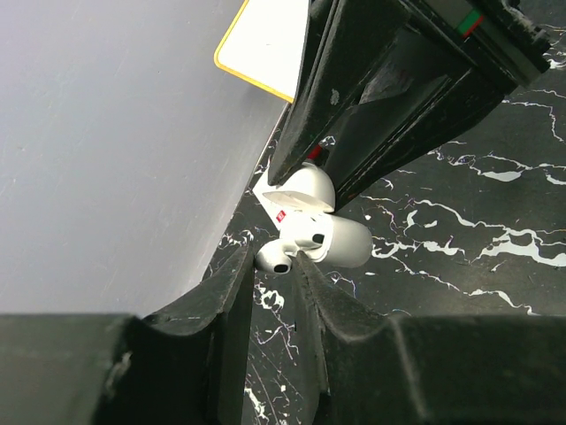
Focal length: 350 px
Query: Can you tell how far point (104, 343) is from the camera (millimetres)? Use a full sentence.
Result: The depth of point (104, 343) is 33 millimetres.
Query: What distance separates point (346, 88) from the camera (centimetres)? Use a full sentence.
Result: Point (346, 88) lies at roughly 11.9 centimetres from the camera.
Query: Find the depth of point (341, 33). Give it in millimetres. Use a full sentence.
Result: Point (341, 33) lies at roughly 108 millimetres from the camera.
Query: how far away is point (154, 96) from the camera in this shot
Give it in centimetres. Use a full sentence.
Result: The depth of point (154, 96) is 49.7 centimetres.
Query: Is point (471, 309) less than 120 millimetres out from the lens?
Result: nope
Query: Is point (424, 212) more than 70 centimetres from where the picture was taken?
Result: nope
